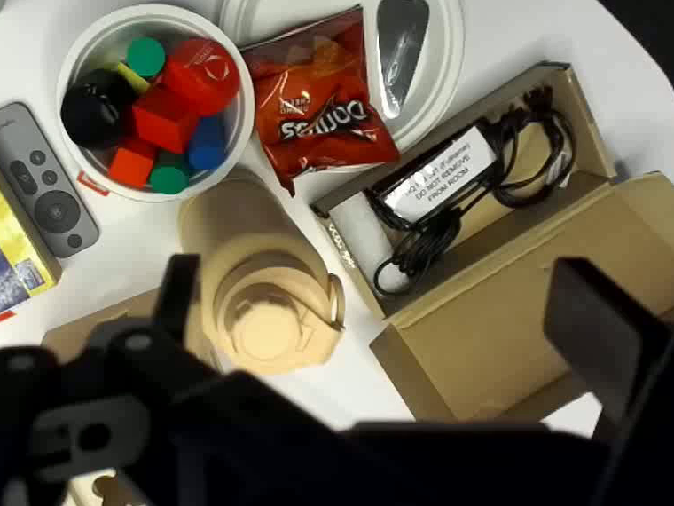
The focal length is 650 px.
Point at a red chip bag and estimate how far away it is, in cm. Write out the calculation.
Position in the image: (318, 122)
Edges: (296, 29), (340, 166)
Size in pixels = √((340 − 296)² + (166 − 29)²) = 144 px
Physical size ≈ 12.0 cm
Depth = focal length × physical size ÷ size in pixels = 650 × 12.0 ÷ 144 = 54.2 cm
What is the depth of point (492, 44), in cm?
59.6
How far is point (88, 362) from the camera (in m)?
0.116
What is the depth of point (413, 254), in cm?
60.7
